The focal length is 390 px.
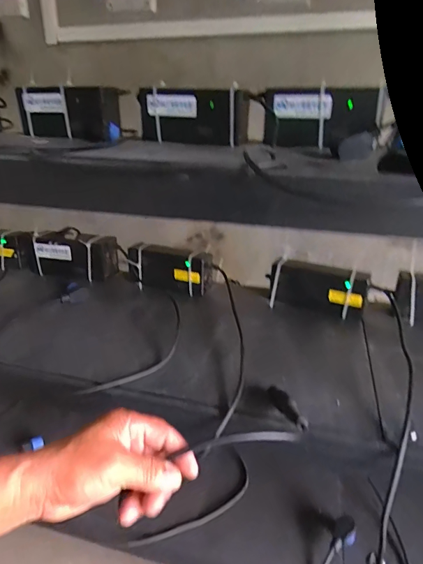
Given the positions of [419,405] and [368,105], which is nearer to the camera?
[419,405]

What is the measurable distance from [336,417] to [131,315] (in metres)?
0.39

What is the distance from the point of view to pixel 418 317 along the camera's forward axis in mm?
681

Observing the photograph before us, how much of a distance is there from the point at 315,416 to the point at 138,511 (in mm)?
246

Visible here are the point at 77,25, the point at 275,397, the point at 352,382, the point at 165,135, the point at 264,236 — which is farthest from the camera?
the point at 264,236

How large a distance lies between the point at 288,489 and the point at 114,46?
1283 mm

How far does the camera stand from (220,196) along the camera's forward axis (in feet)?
1.22

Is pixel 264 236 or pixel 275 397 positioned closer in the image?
pixel 275 397

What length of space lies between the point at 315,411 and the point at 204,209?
0.957 feet

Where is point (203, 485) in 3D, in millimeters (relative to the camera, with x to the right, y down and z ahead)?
(-15, 368, 704)

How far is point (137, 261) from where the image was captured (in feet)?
2.60

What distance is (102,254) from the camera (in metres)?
0.81

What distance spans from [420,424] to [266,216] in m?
0.33

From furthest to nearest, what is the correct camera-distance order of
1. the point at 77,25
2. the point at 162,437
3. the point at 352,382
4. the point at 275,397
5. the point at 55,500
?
the point at 77,25, the point at 352,382, the point at 275,397, the point at 162,437, the point at 55,500

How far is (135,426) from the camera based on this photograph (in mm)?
345

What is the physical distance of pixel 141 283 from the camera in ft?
2.60

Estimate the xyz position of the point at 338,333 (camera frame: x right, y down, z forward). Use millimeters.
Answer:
(220, 89, 672)

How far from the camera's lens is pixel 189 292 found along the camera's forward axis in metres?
0.78

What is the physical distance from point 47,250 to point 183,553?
0.63 m

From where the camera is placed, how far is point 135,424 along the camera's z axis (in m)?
0.34

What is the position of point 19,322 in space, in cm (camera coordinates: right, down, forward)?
(-32.7, 7.0, 66.3)

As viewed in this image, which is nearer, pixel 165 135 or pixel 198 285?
pixel 165 135

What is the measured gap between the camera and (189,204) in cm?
38.9
